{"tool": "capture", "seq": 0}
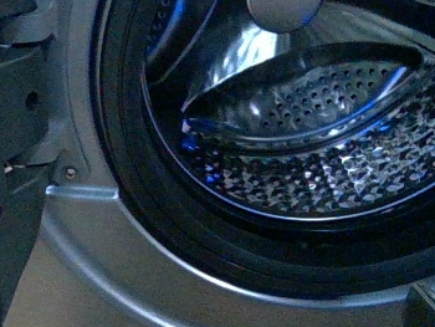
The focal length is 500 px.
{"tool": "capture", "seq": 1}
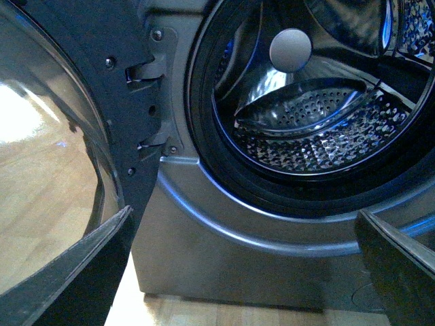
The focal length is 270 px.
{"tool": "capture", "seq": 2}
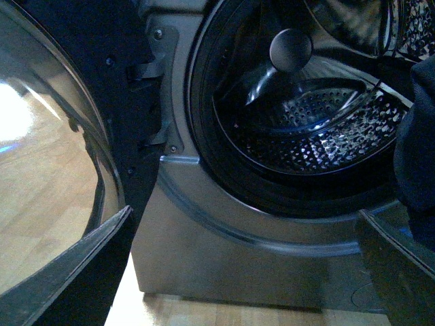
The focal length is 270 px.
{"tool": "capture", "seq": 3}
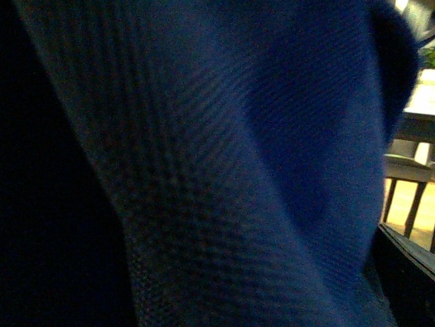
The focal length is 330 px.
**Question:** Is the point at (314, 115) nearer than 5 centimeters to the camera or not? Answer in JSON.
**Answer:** {"result": false}

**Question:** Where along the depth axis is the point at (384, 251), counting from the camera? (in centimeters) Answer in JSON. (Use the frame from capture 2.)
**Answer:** {"result_cm": 8.2}

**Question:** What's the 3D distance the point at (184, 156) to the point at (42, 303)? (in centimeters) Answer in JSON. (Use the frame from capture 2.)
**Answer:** {"result_cm": 34.2}

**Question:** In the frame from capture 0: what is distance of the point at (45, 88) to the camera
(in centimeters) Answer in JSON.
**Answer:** {"result_cm": 31.9}

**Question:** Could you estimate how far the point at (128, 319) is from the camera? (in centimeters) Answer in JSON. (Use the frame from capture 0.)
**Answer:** {"result_cm": 44.7}

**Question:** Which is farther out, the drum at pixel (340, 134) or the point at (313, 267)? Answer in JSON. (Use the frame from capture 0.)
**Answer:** {"result": "drum at pixel (340, 134)"}

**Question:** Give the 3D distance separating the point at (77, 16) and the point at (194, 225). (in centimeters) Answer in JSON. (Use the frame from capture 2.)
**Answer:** {"result_cm": 34.1}

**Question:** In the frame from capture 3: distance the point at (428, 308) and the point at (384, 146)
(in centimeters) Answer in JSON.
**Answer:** {"result_cm": 4.1}

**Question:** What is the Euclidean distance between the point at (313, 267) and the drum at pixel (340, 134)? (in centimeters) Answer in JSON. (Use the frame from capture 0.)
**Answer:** {"result_cm": 36.3}

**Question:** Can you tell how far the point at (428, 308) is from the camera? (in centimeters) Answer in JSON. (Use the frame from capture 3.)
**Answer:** {"result_cm": 7.5}

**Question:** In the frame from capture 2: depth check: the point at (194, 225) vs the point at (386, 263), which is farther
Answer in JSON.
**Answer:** {"result": "point at (194, 225)"}

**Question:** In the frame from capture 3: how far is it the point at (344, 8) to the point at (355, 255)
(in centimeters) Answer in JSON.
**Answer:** {"result_cm": 5.7}

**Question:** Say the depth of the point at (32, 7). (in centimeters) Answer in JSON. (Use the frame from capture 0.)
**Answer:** {"result_cm": 29.2}

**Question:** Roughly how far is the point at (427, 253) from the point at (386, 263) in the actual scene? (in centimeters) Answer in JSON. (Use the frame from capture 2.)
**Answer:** {"result_cm": 1.2}

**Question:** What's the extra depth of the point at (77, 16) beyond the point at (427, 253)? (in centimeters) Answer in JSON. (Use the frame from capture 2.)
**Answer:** {"result_cm": 12.9}

